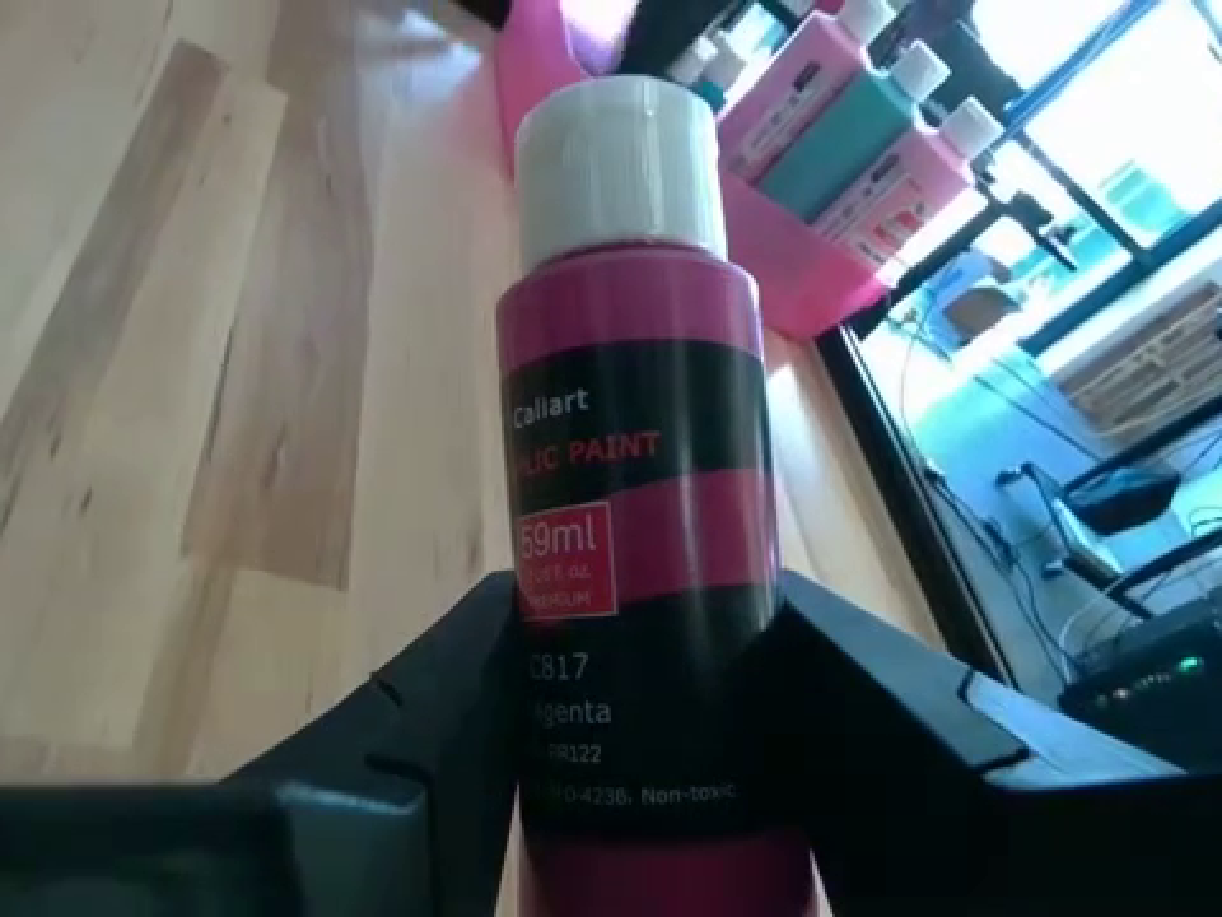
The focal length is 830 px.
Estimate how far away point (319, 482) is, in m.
0.24
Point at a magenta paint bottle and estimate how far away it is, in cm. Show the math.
Location: (630, 347)
Edge pixels: (513, 504), (772, 493)
Size in pixels = √((772 − 513)² + (504 − 493)²) = 259 px
Actual size ≈ 2.9 cm
Distance from the camera = focal length × actual size / size in pixels = 830 × 2.9 / 259 = 9.3 cm
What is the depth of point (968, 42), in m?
2.37
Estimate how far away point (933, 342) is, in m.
3.81
